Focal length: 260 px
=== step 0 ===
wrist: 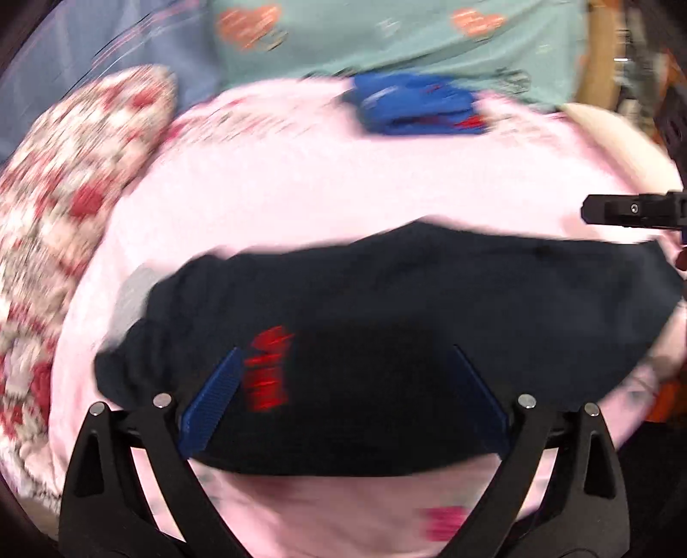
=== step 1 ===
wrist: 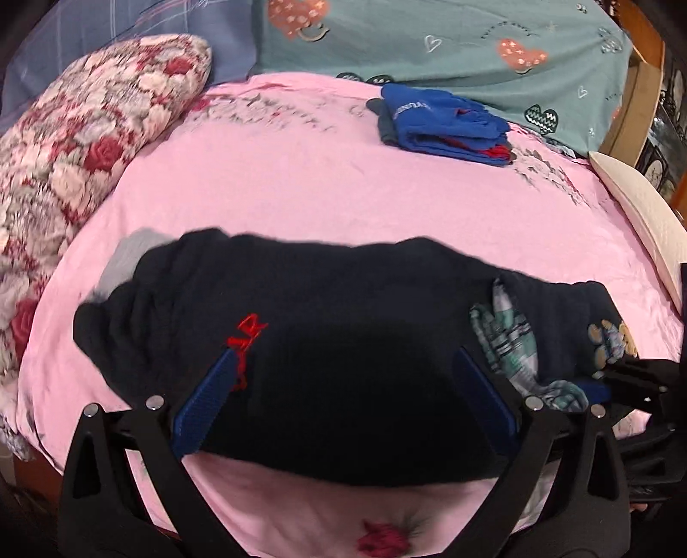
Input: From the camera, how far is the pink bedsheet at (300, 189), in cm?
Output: Roughly 27.6 centimeters from the viewpoint.
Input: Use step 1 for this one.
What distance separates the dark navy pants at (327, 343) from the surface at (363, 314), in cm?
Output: roughly 3.2 centimeters
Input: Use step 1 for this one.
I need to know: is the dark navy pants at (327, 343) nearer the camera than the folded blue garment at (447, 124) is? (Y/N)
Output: Y
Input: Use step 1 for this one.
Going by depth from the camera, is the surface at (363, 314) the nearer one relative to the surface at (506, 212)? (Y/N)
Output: Y
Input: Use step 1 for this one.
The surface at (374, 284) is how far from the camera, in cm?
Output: I'd estimate 18.5 centimeters.
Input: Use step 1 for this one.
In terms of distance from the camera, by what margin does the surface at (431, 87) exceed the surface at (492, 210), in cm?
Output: Something like 23.1 centimeters.
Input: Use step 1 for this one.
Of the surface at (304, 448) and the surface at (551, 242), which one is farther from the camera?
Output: The surface at (551, 242), by depth.
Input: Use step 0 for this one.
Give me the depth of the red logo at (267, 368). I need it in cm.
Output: Maybe 13.5 centimeters.
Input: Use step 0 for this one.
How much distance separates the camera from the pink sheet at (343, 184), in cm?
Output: It's about 28.6 centimeters away.
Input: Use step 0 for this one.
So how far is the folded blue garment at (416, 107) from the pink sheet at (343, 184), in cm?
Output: Around 18.9 centimeters.
